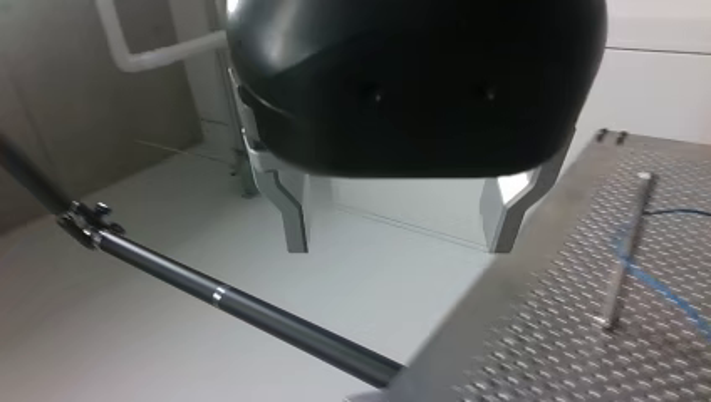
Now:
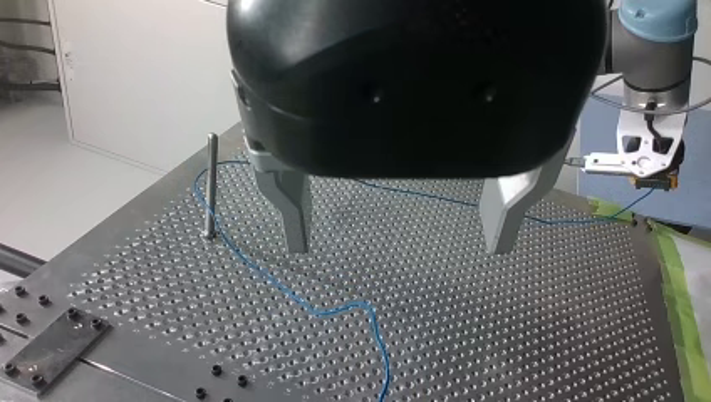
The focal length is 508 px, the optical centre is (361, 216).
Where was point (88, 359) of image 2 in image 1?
out of view
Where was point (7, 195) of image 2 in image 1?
[288, 262]
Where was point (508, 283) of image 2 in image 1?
out of view
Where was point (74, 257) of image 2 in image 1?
[442, 361]
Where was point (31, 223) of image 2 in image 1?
[310, 289]
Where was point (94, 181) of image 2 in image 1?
[361, 244]
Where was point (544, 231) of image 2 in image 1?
out of view
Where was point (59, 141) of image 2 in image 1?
[326, 207]
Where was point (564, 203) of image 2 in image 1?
out of view
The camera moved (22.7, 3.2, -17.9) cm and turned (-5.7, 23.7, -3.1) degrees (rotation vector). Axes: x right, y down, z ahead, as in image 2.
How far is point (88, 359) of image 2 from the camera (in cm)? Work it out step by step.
In image 1: out of view, so can't triangulate
Depth by eye ≈ 51.8 cm
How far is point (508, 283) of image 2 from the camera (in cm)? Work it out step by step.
In image 1: out of view, so can't triangulate
Depth by eye ≈ 75.5 cm
